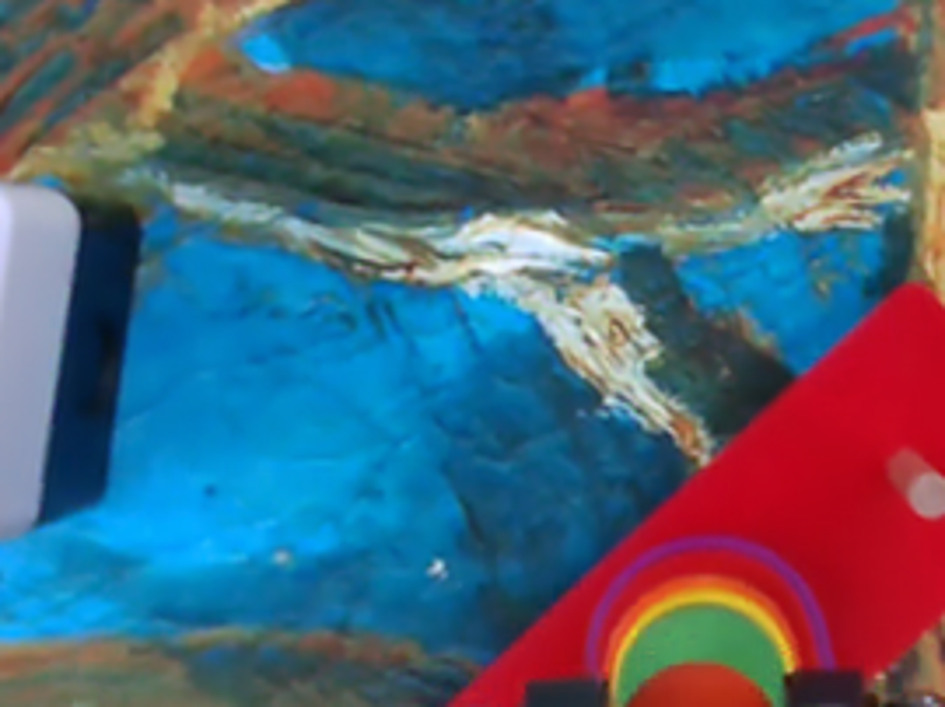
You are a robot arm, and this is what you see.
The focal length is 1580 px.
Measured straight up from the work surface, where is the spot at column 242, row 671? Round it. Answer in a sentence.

Relative to the work surface, the height of the spot at column 242, row 671 is 0 cm.

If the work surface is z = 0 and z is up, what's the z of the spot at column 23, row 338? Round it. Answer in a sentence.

Measured up from the work surface, the spot at column 23, row 338 is at 5 cm.

